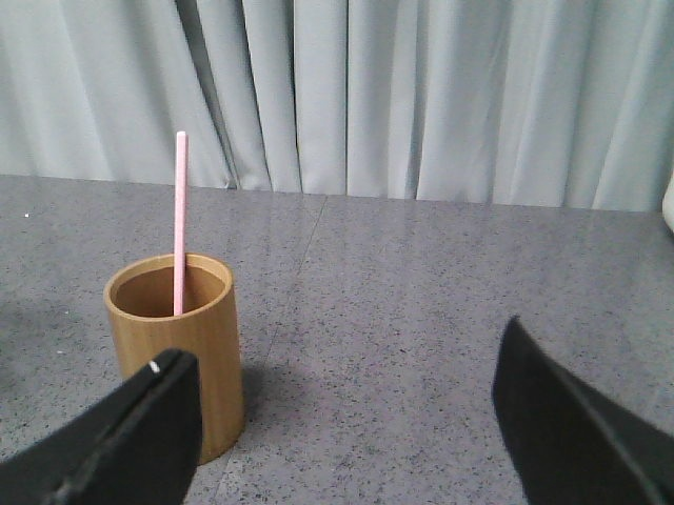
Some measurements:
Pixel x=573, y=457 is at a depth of 8 cm.
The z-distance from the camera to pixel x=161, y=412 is 9 cm.
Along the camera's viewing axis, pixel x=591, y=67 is 69 cm out.
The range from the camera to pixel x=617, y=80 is 70 cm.
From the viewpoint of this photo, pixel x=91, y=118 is 82 cm away.
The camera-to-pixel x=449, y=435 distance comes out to 40 cm.
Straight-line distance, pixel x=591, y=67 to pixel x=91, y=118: 73 cm.
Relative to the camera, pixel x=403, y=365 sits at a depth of 47 cm.
